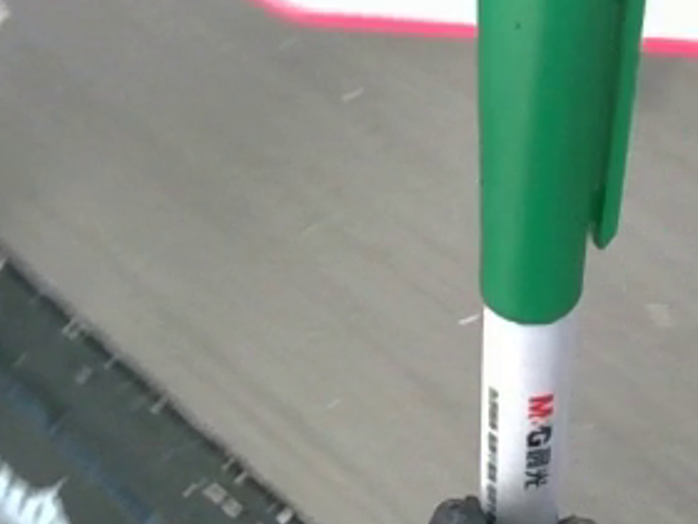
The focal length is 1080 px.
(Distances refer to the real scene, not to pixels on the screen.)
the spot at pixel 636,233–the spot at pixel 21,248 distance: 315 mm
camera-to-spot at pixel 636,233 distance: 362 mm
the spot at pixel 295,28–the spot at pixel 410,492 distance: 187 mm
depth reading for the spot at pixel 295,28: 435 mm
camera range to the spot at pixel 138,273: 510 mm
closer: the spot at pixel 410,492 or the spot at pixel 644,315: The spot at pixel 644,315
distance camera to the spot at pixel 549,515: 128 mm
